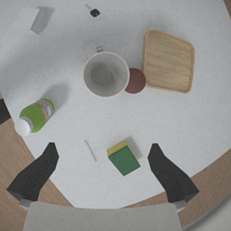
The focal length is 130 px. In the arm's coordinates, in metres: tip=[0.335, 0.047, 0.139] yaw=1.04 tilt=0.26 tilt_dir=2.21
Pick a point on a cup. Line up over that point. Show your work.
Cup: at (105, 75)
Spot straight below the gripper: (95, 103)
Gap right in the image: about 0.024 m
Gap up in the image: about 0.066 m
Image right, in the arm's axes = (cos(yaw), sin(yaw)) = (cos(1.04), sin(1.04)) = (0.506, 0.862)
Image up, in the arm's axes = (-sin(yaw), cos(yaw)) = (-0.862, 0.506)
Move = gap right * image right + gap up * image up = 0.024 * (0.506, 0.862) + 0.066 * (-0.862, 0.506) = (-0.045, 0.054) m
New position = tip + move = (0.335, 0.047) + (-0.045, 0.054) = (0.290, 0.101) m
Length of the move = sqrt((-0.045)^2 + 0.054^2) = 0.070 m
Lined up to begin with (within 0.02 m)? 0.070 >= 0.02, so no
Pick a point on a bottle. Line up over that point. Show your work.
Bottle: at (34, 117)
Spot straight below the gripper: (95, 103)
Gap right in the image: about -0.109 m
Gap up in the image: about 0.001 m
Image right, in the arm's axes = (cos(yaw), sin(yaw)) = (cos(1.04), sin(1.04)) = (0.506, 0.862)
Image up, in the arm's axes = (-sin(yaw), cos(yaw)) = (-0.862, 0.506)
Move = gap right * image right + gap up * image up = -0.109 * (0.506, 0.862) + 0.001 * (-0.862, 0.506) = (-0.056, -0.093) m
New position = tip + move = (0.335, 0.047) + (-0.056, -0.093) = (0.279, -0.046) m
Length of the move = sqrt((-0.056)^2 + (-0.093)^2) = 0.109 m
Lined up to begin with (within 0.02 m)? 0.109 >= 0.02, so no
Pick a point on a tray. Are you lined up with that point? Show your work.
Tray: at (167, 62)
Spot straight below the gripper: (95, 103)
Gap right in the image: about 0.184 m
Gap up in the image: about 0.111 m
Image right, in the arm's axes = (cos(yaw), sin(yaw)) = (cos(1.04), sin(1.04)) = (0.506, 0.862)
Image up, in the arm's axes = (-sin(yaw), cos(yaw)) = (-0.862, 0.506)
Move = gap right * image right + gap up * image up = 0.184 * (0.506, 0.862) + 0.111 * (-0.862, 0.506) = (-0.003, 0.215) m
New position = tip + move = (0.335, 0.047) + (-0.003, 0.215) = (0.332, 0.262) m
Length of the move = sqrt((-0.003)^2 + 0.215^2) = 0.215 m
Lined up (within 0.02 m)? 0.215 >= 0.02, so no
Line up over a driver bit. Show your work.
Driver bit: at (90, 150)
Spot straight below the gripper: (95, 103)
Gap right in the image: about -0.015 m
Gap up in the image: about -0.127 m
Image right, in the arm's axes = (cos(yaw), sin(yaw)) = (cos(1.04), sin(1.04)) = (0.506, 0.862)
Image up, in the arm's axes = (-sin(yaw), cos(yaw)) = (-0.862, 0.506)
Move = gap right * image right + gap up * image up = -0.015 * (0.506, 0.862) + (-0.127) * (-0.862, 0.506) = (0.102, -0.077) m
New position = tip + move = (0.335, 0.047) + (0.102, -0.077) = (0.437, -0.030) m
Length of the move = sqrt(0.102^2 + (-0.077)^2) = 0.128 m
Lined up to begin with (within 0.02 m)? 0.128 >= 0.02, so no
